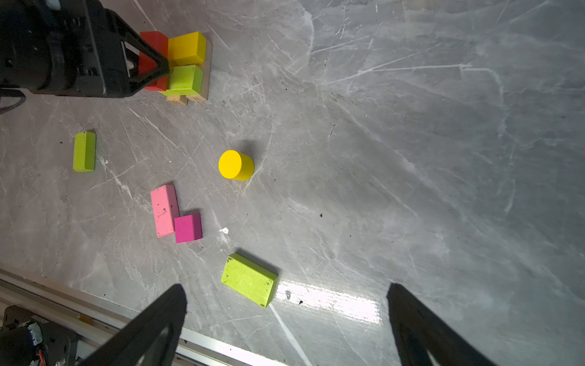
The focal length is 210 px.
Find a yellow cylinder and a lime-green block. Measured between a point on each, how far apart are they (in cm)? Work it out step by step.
Yellow cylinder: pixel (236, 164), depth ≈ 22.4 cm
Lime-green block: pixel (253, 281), depth ≈ 22.3 cm
Difference in the image plane ≈ 12.0 cm
Depth difference = 22.4 − 22.3 = 0.1 cm
Distance = √(difference in the image plane² + depth difference²) = √(12.0² + 0.1²) = 12.0 cm
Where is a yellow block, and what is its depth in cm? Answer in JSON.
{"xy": [187, 44], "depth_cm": 26.4}
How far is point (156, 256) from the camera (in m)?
0.287
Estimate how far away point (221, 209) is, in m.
0.261
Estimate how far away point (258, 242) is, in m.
0.241
